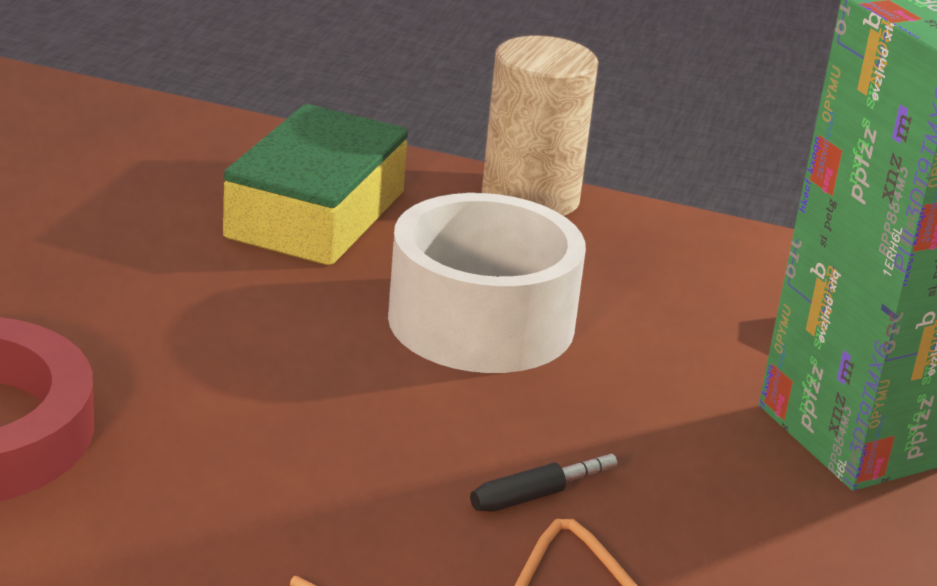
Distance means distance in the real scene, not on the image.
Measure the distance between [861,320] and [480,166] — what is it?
331 millimetres

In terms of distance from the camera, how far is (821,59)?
2.880m

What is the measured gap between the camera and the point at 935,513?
2.505ft

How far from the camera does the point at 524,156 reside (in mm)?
949

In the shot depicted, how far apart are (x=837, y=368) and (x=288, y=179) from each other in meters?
0.301

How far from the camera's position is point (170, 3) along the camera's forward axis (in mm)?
2849

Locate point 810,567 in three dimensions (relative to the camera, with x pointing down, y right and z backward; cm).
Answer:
(11.4, 14.2, -72.3)

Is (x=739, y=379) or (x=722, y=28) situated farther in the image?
(x=722, y=28)

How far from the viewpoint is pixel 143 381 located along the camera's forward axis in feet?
2.621

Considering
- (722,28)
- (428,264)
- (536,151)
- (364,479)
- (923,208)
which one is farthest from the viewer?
(722,28)

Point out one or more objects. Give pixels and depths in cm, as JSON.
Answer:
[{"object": "sponge", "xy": [314, 184], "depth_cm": 89.6}]

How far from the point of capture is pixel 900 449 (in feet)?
2.535

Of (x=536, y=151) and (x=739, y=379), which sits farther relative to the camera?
(x=536, y=151)

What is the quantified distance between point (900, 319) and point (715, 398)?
0.124 meters

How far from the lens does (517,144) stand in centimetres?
94.7

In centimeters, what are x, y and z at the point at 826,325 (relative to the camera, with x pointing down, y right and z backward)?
(1.4, 15.8, -76.8)

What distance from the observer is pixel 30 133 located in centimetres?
100.8

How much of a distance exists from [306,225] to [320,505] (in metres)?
0.208
